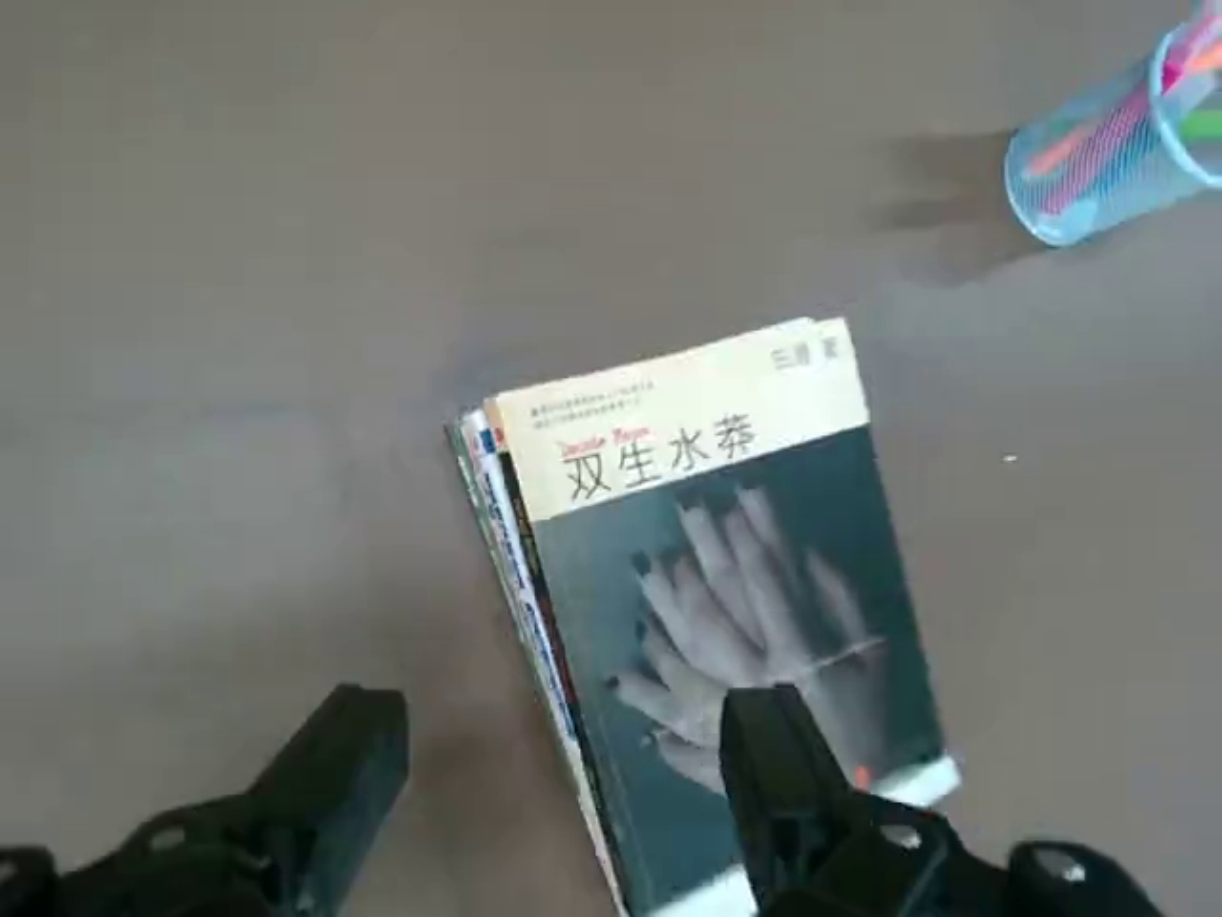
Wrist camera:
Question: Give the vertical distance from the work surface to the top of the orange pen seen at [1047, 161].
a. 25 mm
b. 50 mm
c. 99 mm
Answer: b

